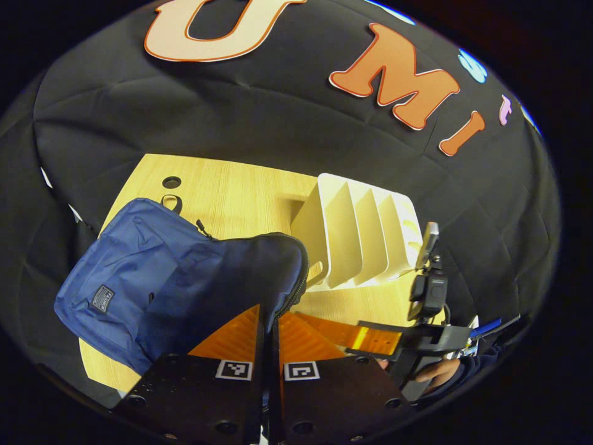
Let me know the depth of the spot at pixel <242, 227>. I need it in millimeters. Leave out the unit.
487
please estimate depth for the pale wood-grain table at <235, 191>
I need it in millimeters. Leave out the unit.
551
What is the distance between the camera and the cream bookshelf at <357, 238>? I need it in millimeters. Leave out the unit.
413
What distance separates the navy schoolbag at <135, 278> from the camera? I need it in millimeters. Leave out the unit.
225
Find the depth of the spot at pixel <274, 316>. I need it in millimeters. Leave out the unit.
117
Camera distance of the spot at pixel <226, 345>? I need it in millimeters. Leave out the unit.
79
